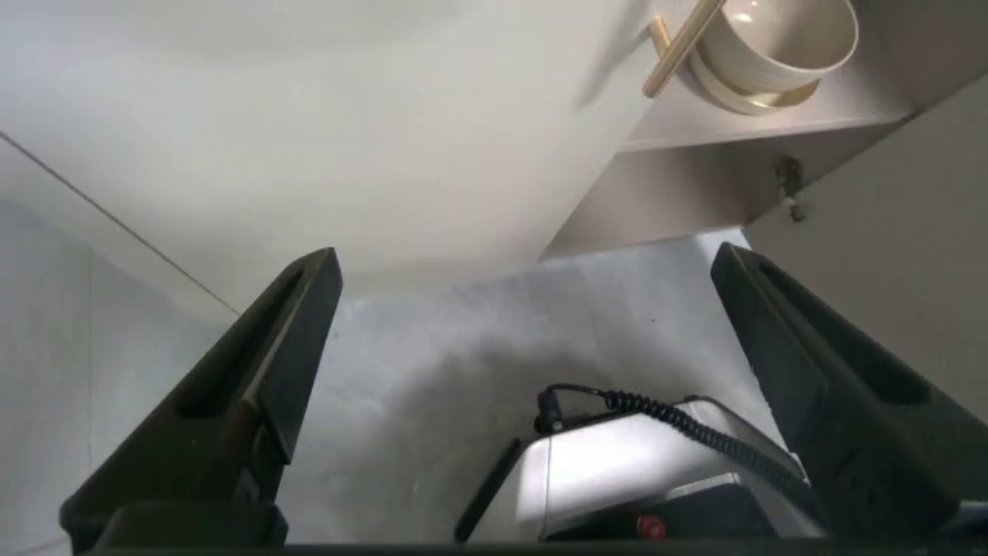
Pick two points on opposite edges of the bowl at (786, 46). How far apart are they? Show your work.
True size: about 13.6 cm
Endpoints: (706, 46), (856, 46)
Size in pixels = 856 - 706 = 150 px
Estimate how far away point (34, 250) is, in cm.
32.2
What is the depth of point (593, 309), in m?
0.839
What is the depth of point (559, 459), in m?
0.523
